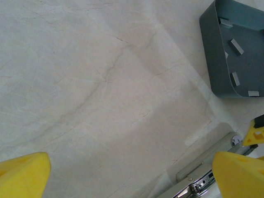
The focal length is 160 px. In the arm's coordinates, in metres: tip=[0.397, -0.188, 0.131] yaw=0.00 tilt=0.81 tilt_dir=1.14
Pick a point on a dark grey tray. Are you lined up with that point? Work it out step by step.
Dark grey tray: pixel (210, 53)
Where the gripper would land if lowered straight down: (93, 152)
Offset right in the image ≈ 0.195 m
Offset up in the image ≈ 0.163 m
Image right, in the arm's axes = (cos(yaw), sin(yaw)) = (cos(0.00), sin(0.00)) = (1.000, 0.000)
Image up, in the arm's axes = (-sin(yaw), cos(yaw)) = (0.000, 1.000)
Move = offset right × image right + offset up × image up = 0.195 × (1.000, 0.000) + 0.163 × (0.000, 1.000) = (0.195, 0.163) m
Goal = tip + move = (0.397, -0.188) + (0.195, 0.163) = (0.592, -0.025) m
Length of the move = √(0.195² + 0.163²) = 0.254 m
Lined up (within 0.02 m)? 0.254 ≥ 0.02, so no
